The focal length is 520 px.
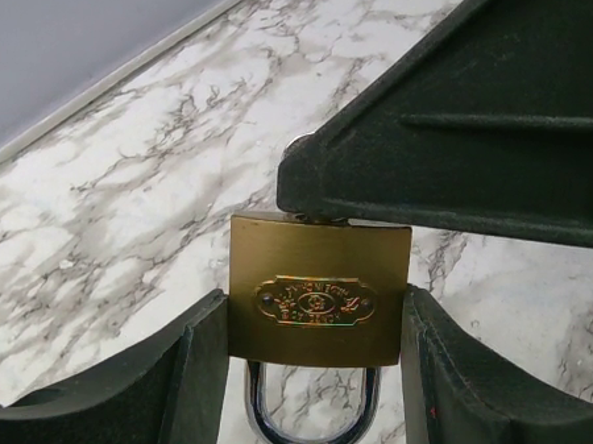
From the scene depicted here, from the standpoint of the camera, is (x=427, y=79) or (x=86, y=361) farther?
(x=86, y=361)

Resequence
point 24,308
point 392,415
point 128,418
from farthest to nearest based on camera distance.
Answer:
point 24,308 > point 392,415 > point 128,418

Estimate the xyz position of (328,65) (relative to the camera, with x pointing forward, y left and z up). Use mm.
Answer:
(541, -34, 163)

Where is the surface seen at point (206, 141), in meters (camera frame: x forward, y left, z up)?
(0.492, 0.083, 0.075)

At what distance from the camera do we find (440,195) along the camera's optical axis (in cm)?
11.6

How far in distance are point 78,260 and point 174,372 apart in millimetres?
367

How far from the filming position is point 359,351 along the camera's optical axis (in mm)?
136

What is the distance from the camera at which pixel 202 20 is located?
0.625 meters

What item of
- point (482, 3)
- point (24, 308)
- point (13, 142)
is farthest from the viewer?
point (13, 142)

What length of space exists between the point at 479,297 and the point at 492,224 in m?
0.267

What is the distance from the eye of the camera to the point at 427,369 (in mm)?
92

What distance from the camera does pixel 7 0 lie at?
0.491m

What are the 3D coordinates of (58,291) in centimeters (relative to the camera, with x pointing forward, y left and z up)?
(40.8, 18.1, -5.4)

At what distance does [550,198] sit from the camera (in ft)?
0.355

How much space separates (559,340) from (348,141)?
279 mm

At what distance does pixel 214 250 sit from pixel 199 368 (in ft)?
1.016

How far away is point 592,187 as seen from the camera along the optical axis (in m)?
0.105

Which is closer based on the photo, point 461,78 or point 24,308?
point 461,78

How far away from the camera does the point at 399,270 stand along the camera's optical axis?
0.135 meters

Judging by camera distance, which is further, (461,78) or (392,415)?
(392,415)

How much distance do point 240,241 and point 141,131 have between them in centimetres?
41.1

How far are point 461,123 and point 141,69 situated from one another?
53.0 centimetres

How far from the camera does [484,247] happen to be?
37.9 centimetres
